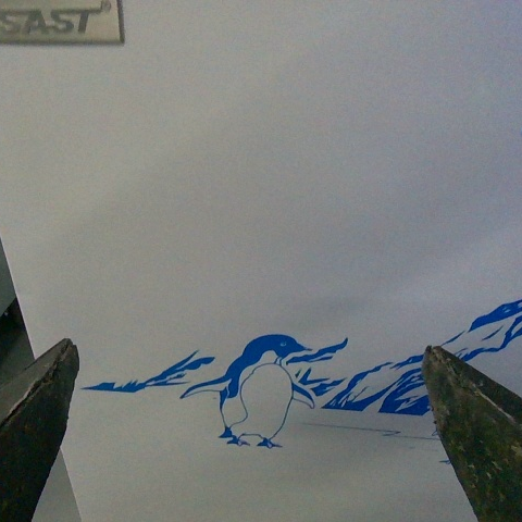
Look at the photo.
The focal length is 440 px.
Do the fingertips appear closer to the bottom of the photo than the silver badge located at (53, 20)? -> Yes.
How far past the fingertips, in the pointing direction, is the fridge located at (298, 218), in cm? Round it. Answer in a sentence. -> Along the tool axis, the fridge located at (298, 218) sits beyond the tool tip by 16cm.
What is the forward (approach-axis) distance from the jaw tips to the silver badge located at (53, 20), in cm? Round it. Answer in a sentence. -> The gripper's remaining advance to be level with the silver badge located at (53, 20) is 17cm.
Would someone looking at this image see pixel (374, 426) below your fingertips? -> Yes.
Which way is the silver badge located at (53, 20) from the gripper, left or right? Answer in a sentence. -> Relative to my fingers, the silver badge located at (53, 20) is on my left.
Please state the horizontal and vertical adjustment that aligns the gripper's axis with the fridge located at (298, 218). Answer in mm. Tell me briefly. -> You'd move 44mm to the right and 34mm down.
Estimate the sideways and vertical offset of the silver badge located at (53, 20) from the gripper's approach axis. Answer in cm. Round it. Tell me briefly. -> You'd move 9cm to the left and 7cm up.
